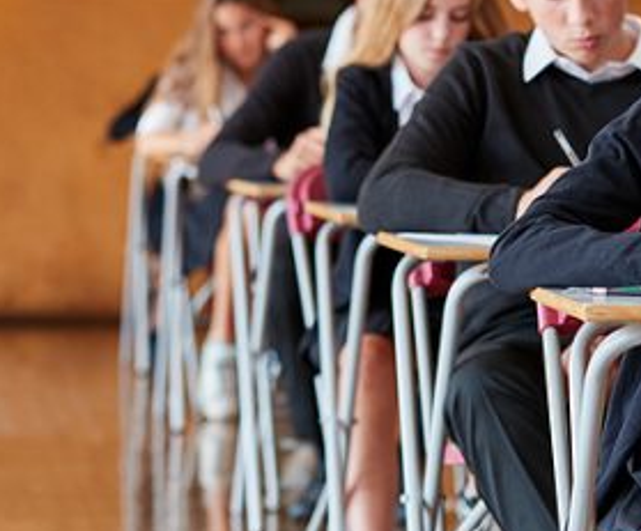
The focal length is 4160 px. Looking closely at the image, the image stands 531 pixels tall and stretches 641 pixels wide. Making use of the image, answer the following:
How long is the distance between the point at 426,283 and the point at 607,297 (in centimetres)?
156

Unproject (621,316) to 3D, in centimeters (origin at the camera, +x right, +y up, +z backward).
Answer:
(25, -4, -347)

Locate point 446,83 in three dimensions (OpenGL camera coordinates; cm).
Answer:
(18, 26, -591)

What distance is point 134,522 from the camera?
8102 millimetres

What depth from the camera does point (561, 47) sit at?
5.76 m

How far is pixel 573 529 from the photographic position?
3.89 m

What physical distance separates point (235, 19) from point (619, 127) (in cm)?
727

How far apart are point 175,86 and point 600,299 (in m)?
8.05

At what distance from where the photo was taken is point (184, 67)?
38.1 feet

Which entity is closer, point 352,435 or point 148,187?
point 352,435

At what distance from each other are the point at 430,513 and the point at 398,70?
1.83 metres

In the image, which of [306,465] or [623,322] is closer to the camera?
[623,322]

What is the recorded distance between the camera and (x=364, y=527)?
6.39 metres

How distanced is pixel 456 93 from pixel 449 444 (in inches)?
23.9

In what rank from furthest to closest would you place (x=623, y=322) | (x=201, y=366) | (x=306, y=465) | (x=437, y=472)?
(x=201, y=366) > (x=306, y=465) > (x=437, y=472) > (x=623, y=322)

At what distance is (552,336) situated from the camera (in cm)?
414

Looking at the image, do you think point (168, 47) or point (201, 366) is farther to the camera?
point (168, 47)

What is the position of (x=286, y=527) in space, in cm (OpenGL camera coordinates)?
(-7, -51, -815)

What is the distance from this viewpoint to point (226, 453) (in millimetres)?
9756

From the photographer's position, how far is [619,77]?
5.85 meters

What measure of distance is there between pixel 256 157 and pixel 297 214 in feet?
6.18

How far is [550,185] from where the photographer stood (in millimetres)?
4428

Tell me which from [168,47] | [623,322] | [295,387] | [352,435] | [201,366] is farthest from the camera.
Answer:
[168,47]
